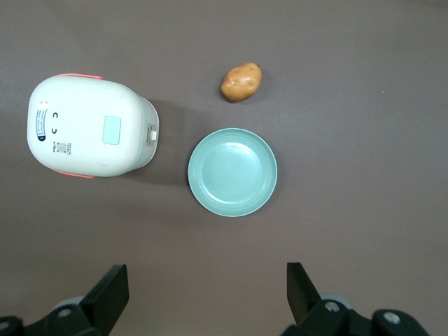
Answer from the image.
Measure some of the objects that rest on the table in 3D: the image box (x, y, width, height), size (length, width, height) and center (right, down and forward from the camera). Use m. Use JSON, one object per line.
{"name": "white rice cooker", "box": [27, 74, 132, 104], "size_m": [0.182, 0.164, 0.186], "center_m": [-0.225, -0.076, 0.527]}
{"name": "turquoise plate", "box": [188, 128, 89, 89], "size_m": [0.193, 0.192, 0.018], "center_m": [0.020, 0.012, 0.614]}

